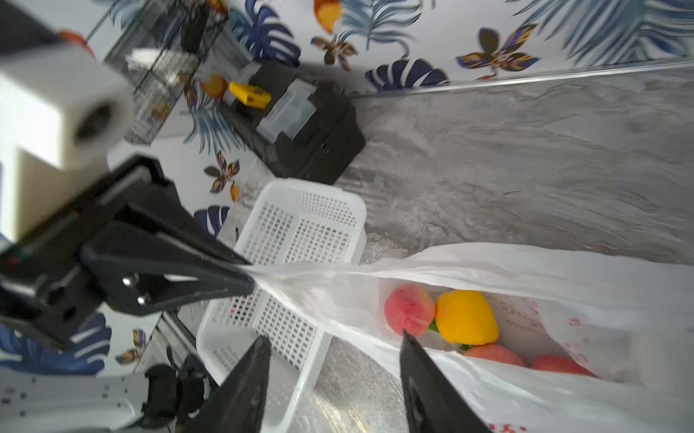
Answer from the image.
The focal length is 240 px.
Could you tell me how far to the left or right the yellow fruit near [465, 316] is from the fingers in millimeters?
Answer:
Right: 164 millimetres
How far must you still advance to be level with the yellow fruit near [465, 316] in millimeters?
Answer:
Around 161 millimetres
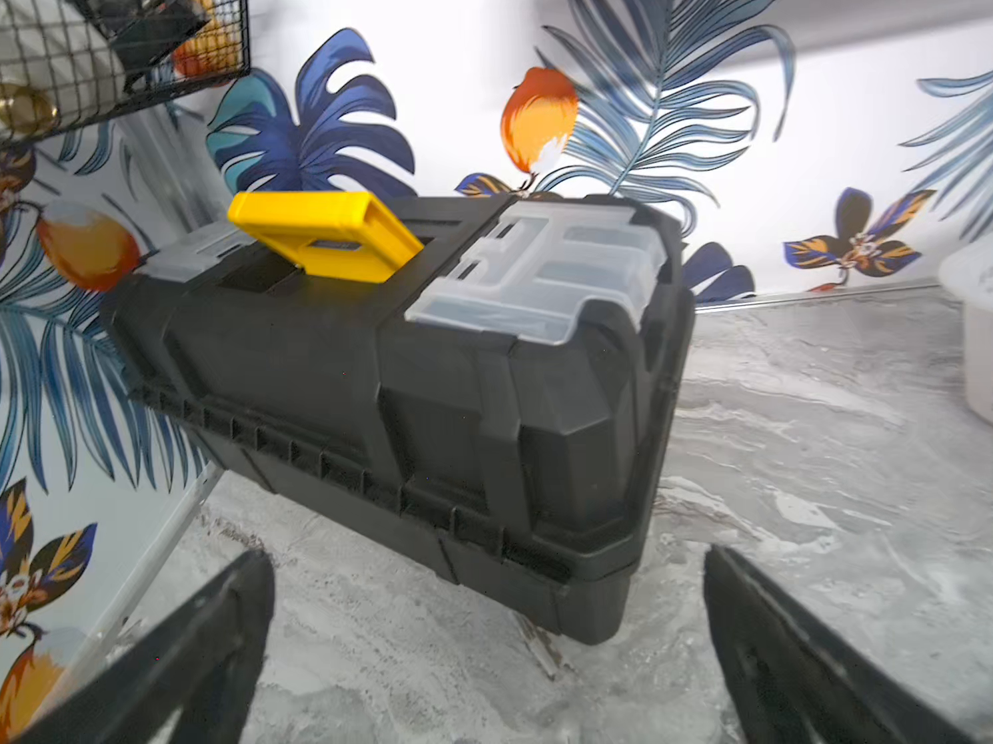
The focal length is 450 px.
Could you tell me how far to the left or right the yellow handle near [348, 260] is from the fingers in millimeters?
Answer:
Left: 89 millimetres
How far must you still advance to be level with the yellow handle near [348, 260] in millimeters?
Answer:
Around 205 millimetres
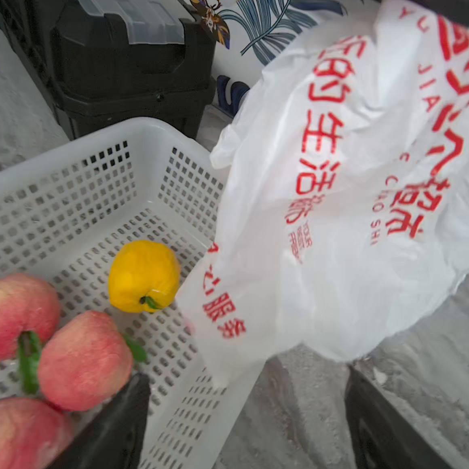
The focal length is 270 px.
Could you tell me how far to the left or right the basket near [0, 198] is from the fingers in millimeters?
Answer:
Left: 212 millimetres
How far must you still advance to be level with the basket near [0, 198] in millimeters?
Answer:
Around 152 millimetres
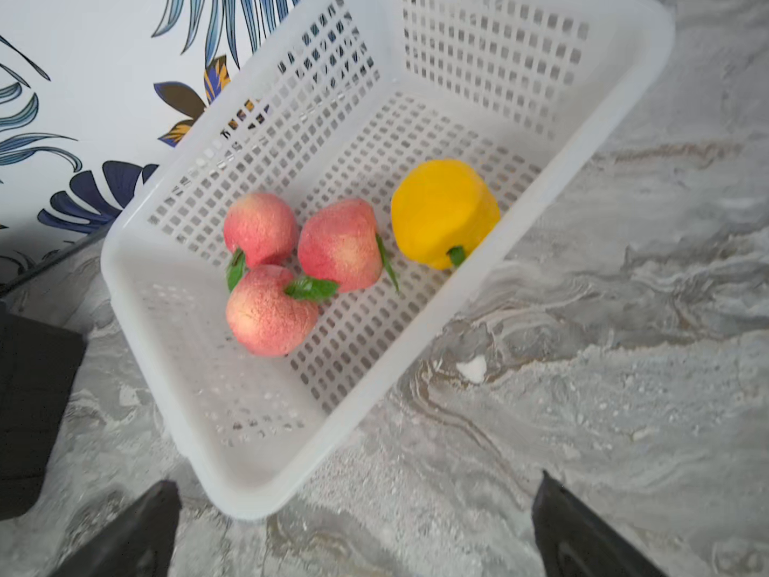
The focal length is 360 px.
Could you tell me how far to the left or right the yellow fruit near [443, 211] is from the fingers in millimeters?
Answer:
Right: 53 millimetres
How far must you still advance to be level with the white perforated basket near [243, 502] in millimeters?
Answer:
Around 60 millimetres
